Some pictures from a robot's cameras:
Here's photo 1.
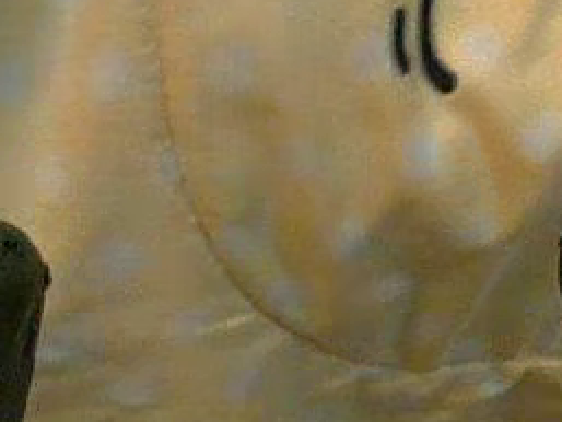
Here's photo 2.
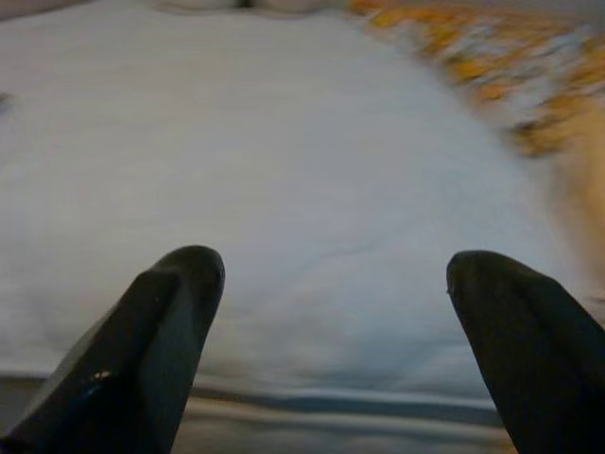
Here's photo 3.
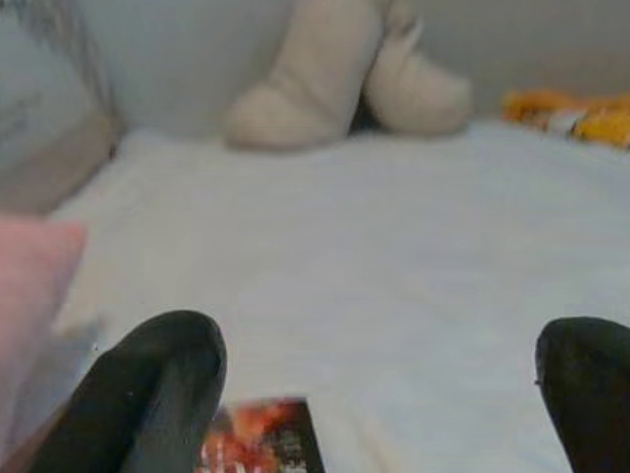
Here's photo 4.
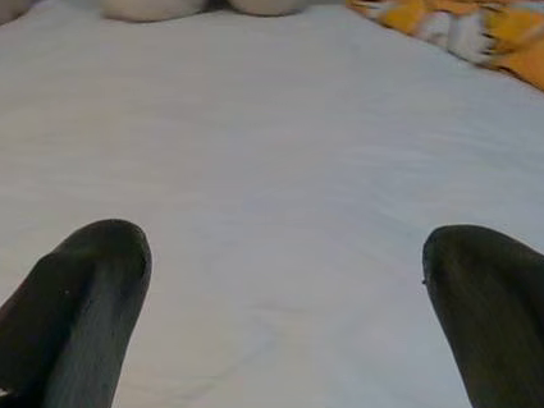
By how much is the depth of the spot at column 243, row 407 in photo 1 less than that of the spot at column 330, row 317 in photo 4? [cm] 12.2 centimeters
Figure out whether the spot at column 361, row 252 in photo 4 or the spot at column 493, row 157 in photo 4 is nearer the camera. The spot at column 361, row 252 in photo 4
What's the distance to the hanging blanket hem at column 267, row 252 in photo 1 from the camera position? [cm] 21.6 centimeters
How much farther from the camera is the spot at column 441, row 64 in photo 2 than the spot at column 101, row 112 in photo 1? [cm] 58.5 centimeters
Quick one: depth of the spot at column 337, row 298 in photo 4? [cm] 38.3 centimeters
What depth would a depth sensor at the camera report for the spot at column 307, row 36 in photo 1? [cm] 19.5 centimeters
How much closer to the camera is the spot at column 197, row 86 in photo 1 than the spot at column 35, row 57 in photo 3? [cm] 71.0 centimeters
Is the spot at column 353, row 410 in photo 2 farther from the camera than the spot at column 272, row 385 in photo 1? Yes
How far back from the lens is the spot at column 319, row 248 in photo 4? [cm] 43.3 centimeters
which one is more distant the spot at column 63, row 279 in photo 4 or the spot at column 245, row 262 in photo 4 The spot at column 245, row 262 in photo 4
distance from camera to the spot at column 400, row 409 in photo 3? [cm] 36.3 centimeters
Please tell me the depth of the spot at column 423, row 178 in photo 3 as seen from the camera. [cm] 86.4 centimeters
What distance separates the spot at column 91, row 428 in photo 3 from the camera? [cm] 6.5 centimeters
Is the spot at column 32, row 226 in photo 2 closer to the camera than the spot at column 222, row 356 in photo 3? No
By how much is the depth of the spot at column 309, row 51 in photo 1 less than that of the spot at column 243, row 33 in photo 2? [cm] 73.2 centimeters
